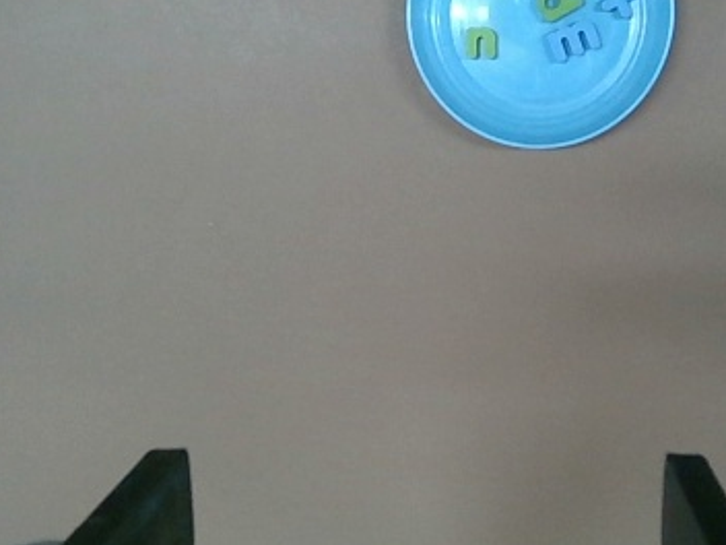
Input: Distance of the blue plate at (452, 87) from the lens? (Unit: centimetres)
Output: 59.7 centimeters.
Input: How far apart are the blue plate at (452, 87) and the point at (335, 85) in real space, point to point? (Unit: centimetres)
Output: 9.5 centimeters.
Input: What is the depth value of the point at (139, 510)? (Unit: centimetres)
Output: 13.8 centimeters.
